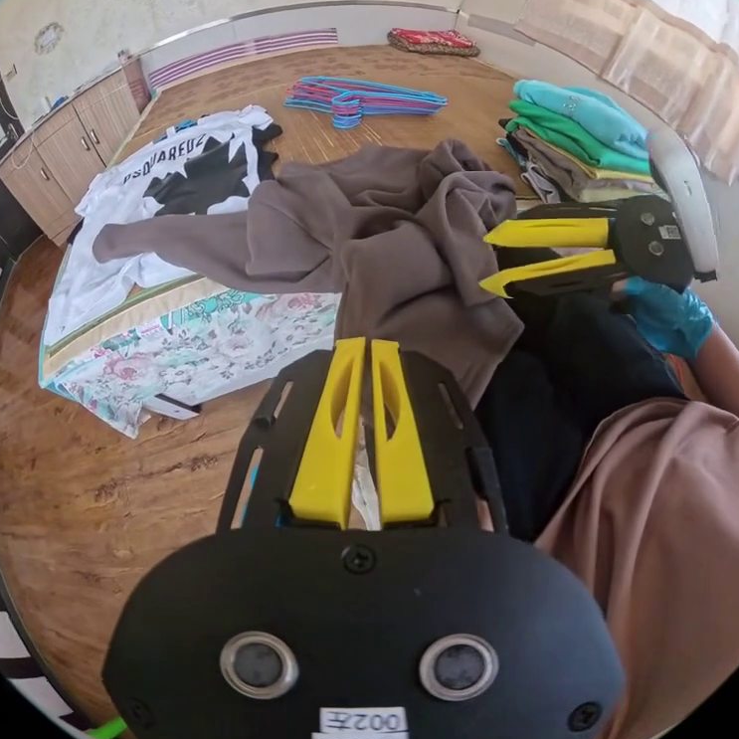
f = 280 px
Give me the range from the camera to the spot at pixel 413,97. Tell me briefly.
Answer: Somewhere near 58.7cm.
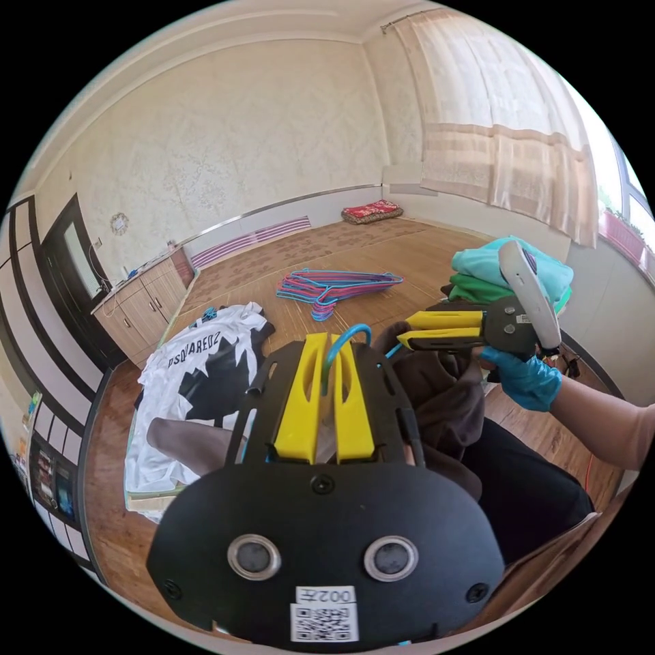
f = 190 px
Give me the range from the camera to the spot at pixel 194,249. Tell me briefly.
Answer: Somewhere near 175.5cm.
